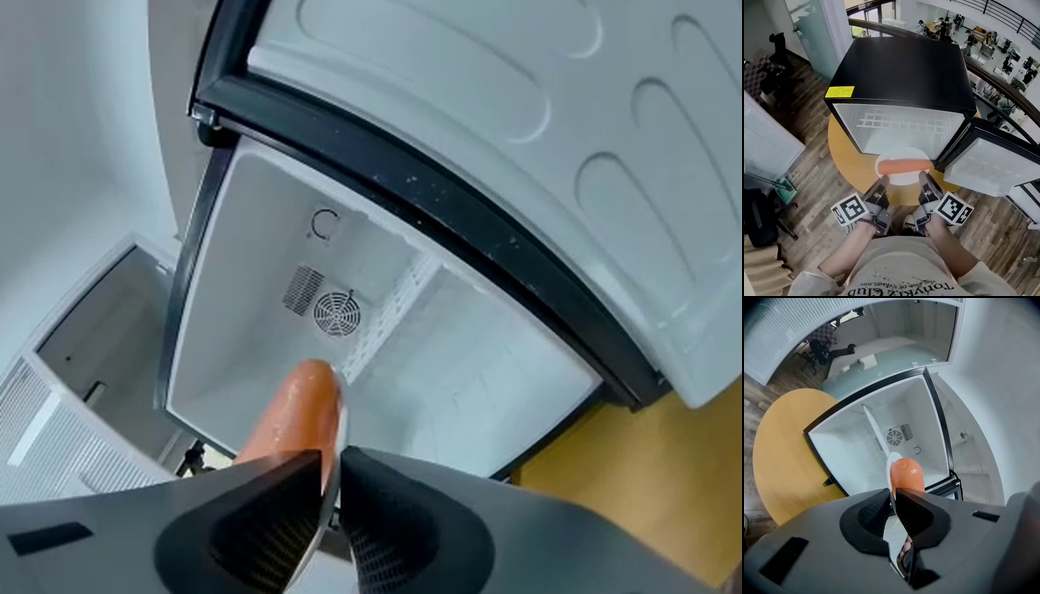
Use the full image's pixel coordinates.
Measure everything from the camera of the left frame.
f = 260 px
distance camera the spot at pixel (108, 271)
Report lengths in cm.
The depth is 112.9 cm.
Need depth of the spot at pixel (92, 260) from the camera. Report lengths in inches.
Roughly 42.2 in from the viewpoint.
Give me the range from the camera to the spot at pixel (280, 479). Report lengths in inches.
It's roughly 2.8 in from the lens.
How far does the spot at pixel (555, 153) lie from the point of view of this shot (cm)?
About 12.3 cm.
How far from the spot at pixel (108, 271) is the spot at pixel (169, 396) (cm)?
Best guess: 156.3 cm.
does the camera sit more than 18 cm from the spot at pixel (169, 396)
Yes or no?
yes
